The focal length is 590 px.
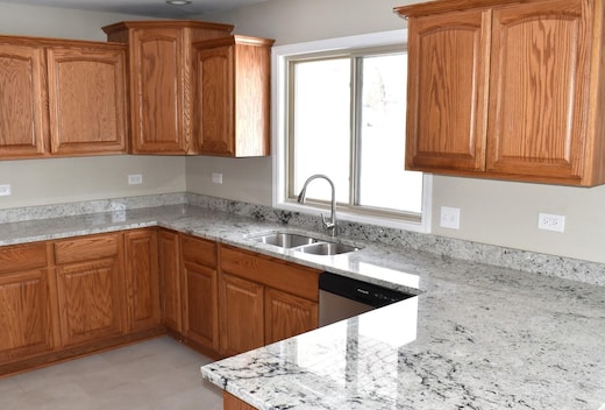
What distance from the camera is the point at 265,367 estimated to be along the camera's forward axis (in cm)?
175

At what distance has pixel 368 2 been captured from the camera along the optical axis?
11.5 feet

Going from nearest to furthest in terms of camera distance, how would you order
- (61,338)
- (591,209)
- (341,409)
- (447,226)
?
(341,409), (591,209), (447,226), (61,338)

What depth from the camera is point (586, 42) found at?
88.4 inches

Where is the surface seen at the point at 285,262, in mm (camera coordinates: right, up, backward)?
(-94, -320, -3253)

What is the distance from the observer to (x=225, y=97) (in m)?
4.03

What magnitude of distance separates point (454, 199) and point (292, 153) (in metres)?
1.42

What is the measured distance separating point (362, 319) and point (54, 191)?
308 centimetres

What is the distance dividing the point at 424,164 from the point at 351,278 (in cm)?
65

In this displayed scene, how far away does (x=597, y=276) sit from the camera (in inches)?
105

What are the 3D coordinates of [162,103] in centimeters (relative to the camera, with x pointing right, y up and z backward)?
(-103, 74, -428)

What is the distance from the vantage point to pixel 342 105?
3883 millimetres

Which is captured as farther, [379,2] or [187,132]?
[187,132]

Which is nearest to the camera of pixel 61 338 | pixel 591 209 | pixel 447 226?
pixel 591 209

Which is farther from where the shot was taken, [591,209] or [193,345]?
[193,345]

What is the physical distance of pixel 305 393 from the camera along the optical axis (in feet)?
5.19

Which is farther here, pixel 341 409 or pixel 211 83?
pixel 211 83

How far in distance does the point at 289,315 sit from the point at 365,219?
78 centimetres

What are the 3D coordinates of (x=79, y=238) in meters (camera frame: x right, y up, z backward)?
(-1.50, -0.22, -3.91)

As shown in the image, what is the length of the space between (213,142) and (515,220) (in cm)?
217

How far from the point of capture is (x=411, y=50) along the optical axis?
2.80m

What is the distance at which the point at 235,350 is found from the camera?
3717mm

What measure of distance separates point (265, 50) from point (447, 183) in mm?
1679
